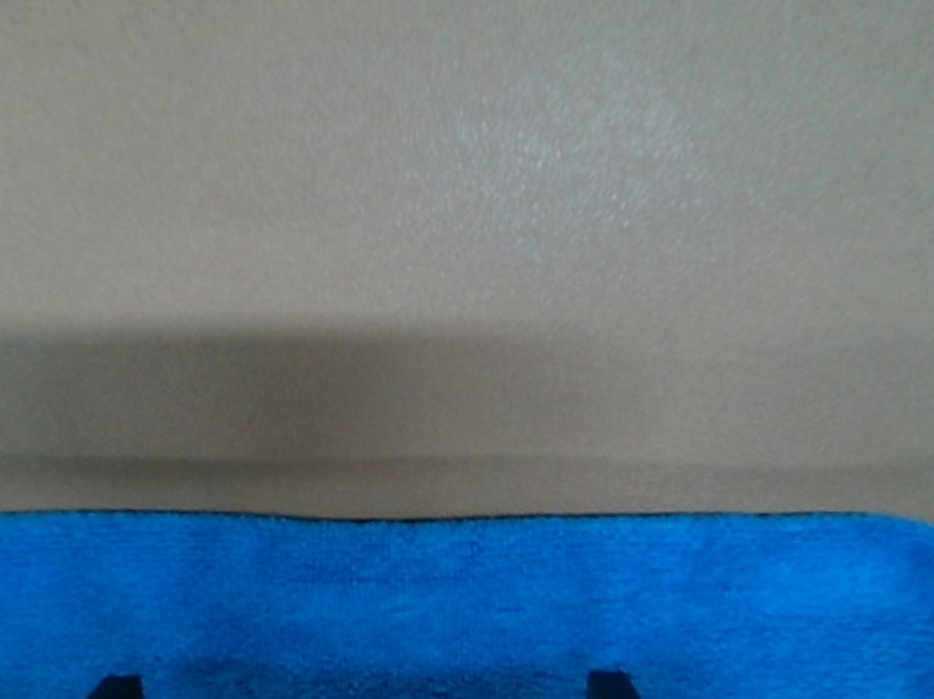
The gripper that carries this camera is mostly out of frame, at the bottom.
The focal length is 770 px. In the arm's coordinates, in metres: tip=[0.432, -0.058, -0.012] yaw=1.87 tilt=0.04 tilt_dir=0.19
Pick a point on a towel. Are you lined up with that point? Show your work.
Towel: pixel (366, 684)
Where the gripper would land: (367, 690)
Error right in the picture ≈ 0.000 m
Error up in the picture ≈ 0.004 m
Picture right, in the arm's axes = (cos(yaw), sin(yaw)) = (cos(1.87), sin(1.87)) = (-0.295, 0.956)
Picture up, in the arm's axes = (-sin(yaw), cos(yaw)) = (-0.956, -0.295)
Move = error right × picture right + error up × picture up = 0.000 × (-0.295, 0.956) + 0.004 × (-0.956, -0.295) = (-0.004, -0.001) m
Goal = tip + move = (0.432, -0.058) + (-0.004, -0.001) = (0.428, -0.059) m
Length of the move = √((-0.004)² + (-0.001)²) = 0.004 m
Lined up (within 0.02 m)? 0.004 < 0.02, so yes
